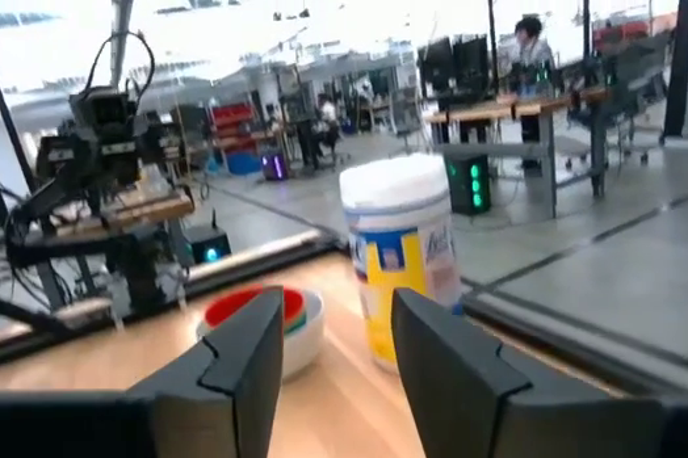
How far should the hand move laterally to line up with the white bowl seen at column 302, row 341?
0.011 metres left.
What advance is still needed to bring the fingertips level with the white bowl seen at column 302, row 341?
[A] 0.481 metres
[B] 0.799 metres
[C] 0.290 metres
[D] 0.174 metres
[C] 0.290 metres
